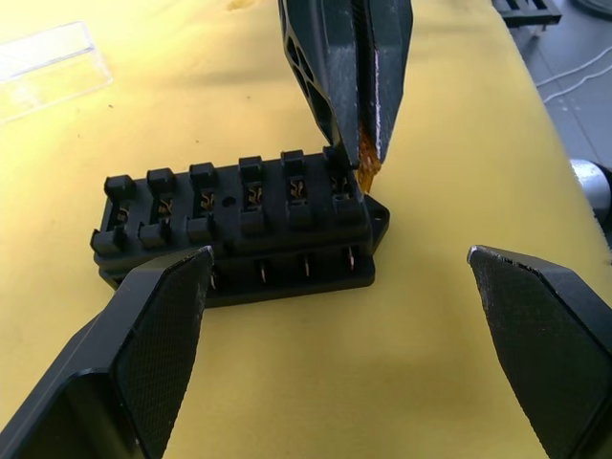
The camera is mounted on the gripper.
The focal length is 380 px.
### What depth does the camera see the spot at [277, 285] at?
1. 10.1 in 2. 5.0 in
2. 5.0 in

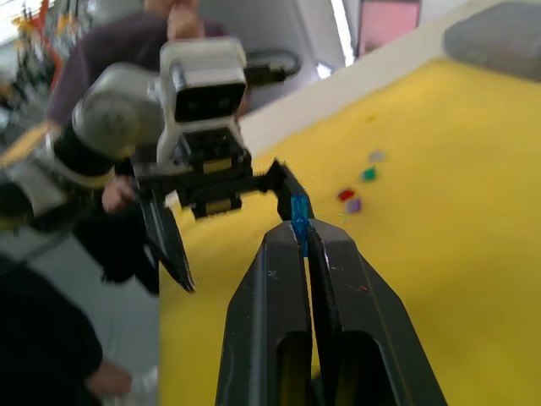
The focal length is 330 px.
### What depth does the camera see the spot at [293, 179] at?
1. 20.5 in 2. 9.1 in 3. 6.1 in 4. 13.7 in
2. 9.1 in

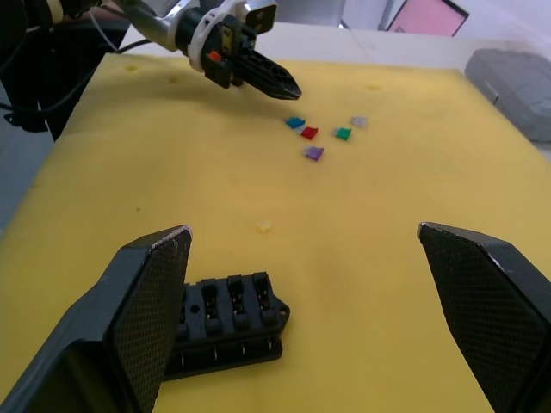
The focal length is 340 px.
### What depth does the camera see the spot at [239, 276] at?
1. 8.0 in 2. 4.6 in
1. 8.0 in

